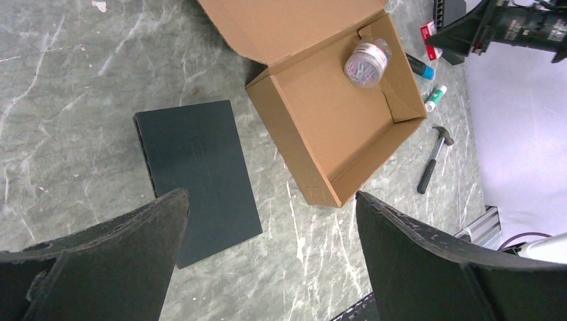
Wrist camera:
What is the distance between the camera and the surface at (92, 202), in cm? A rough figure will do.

Around 27 cm.

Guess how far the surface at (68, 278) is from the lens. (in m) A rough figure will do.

0.07 m or so.

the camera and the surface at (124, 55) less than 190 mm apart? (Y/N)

N

